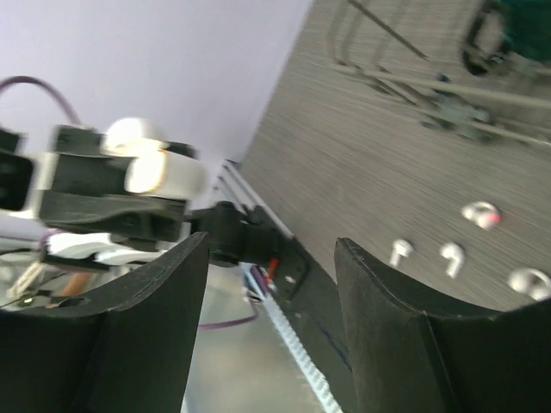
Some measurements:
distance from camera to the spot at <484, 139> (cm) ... 31
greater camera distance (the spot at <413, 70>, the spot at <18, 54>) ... spot at <18, 54>
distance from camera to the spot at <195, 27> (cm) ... 64
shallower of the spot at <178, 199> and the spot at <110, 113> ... spot at <178, 199>
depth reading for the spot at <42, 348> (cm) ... 5
